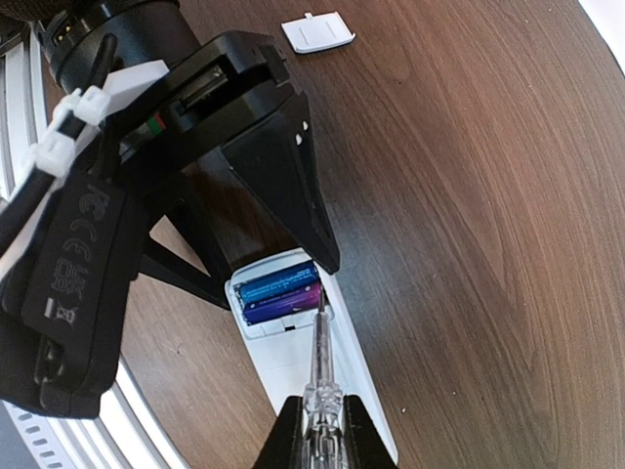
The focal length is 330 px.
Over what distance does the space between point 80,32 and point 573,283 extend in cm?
38.5

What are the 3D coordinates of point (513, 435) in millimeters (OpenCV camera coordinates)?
(175, 182, 222)

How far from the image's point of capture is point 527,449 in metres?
0.224

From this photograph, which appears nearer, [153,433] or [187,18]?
[153,433]

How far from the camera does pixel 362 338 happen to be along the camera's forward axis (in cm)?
20.8

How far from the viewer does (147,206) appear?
13.5cm

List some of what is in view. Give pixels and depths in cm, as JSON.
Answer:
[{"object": "cover", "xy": [317, 34], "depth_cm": 22.3}]

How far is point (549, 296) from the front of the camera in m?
0.241

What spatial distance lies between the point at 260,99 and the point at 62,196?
57mm

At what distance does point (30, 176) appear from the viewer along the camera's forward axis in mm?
41

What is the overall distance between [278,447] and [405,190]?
0.630ft

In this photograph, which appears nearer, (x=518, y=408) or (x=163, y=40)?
(x=163, y=40)

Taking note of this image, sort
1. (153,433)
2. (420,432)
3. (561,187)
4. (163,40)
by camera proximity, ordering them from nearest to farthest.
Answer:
1. (163,40)
2. (153,433)
3. (420,432)
4. (561,187)

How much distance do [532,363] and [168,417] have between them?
0.291 meters

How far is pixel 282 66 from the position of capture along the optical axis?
11.5 cm

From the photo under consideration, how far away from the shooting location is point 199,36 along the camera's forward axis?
0.210m

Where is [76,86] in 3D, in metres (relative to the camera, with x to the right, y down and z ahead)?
(-0.084, -0.051, 0.087)

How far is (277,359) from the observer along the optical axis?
15.3cm
